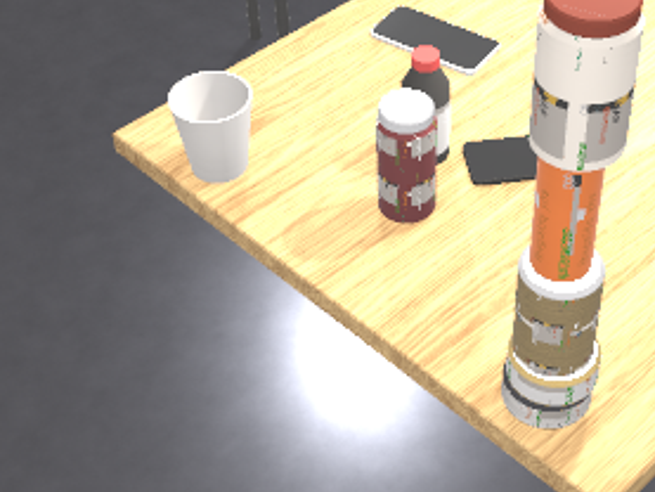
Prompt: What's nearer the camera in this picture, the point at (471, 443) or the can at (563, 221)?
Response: The can at (563, 221)

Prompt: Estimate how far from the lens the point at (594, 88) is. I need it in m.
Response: 0.89 metres

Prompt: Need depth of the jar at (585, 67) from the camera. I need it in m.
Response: 0.88 metres

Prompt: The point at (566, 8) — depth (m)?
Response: 0.86 metres

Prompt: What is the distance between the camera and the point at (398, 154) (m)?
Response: 1.30 metres

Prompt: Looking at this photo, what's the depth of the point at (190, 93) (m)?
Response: 1.42 metres

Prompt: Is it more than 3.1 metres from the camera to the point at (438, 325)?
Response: No

